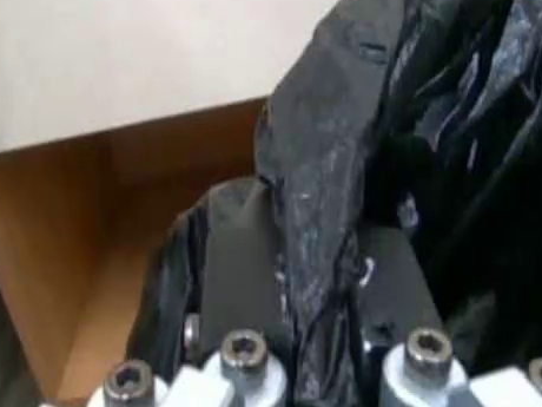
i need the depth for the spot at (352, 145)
12.3 centimeters
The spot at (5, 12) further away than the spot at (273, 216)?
Yep
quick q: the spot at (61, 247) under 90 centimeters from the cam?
Yep
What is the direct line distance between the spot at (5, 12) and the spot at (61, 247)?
23.7 centimeters
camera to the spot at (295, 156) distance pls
12.7 centimeters
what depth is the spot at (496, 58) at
16.0 centimeters
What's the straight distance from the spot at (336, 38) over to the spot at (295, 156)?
2.9 centimeters
